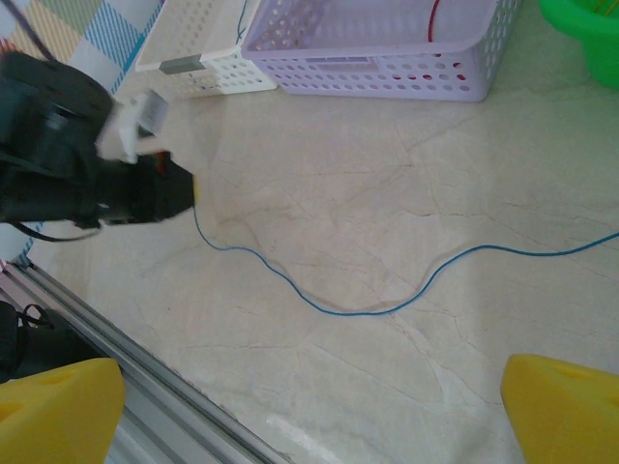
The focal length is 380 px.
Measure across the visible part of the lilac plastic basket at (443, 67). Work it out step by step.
Physical size ≈ 25.3 cm
Opposite edges: (242, 50), (502, 50)
Apparent size = 502 − 242 = 260 px
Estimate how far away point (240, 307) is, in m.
0.394
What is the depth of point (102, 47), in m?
0.741
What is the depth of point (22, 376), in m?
0.438
